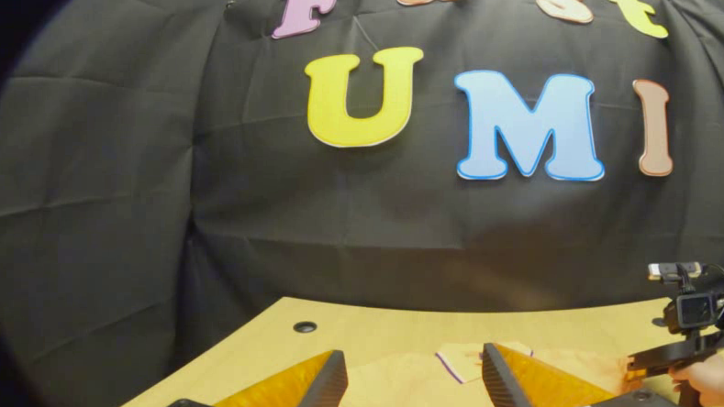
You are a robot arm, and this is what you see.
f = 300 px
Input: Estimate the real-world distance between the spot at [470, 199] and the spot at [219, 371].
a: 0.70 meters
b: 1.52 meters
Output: a
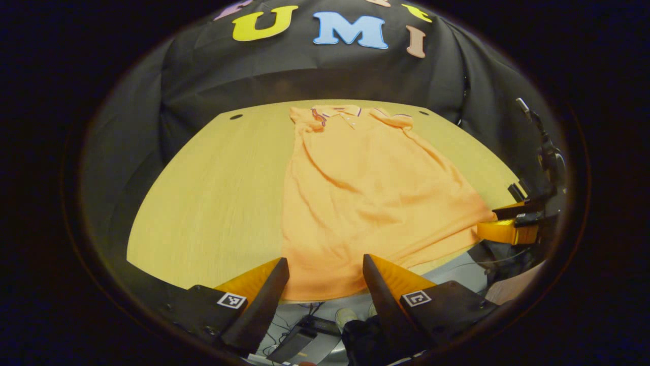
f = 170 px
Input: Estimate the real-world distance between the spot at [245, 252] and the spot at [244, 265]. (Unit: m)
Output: 0.02 meters.
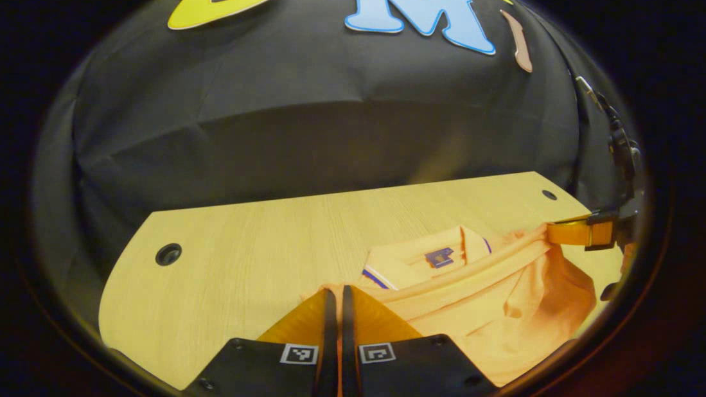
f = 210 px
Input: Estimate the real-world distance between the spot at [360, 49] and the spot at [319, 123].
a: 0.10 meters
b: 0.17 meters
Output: b
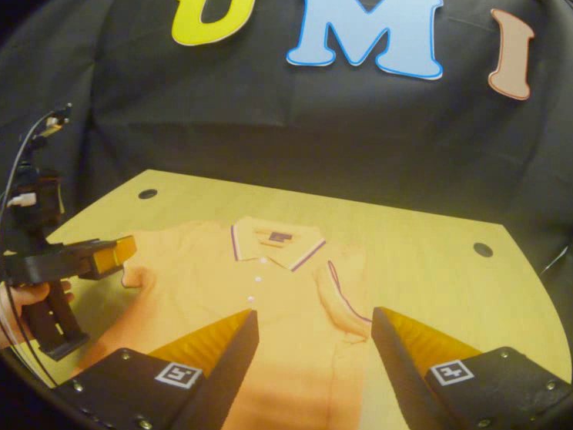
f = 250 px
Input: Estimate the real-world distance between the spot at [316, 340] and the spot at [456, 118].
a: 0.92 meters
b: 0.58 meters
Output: b
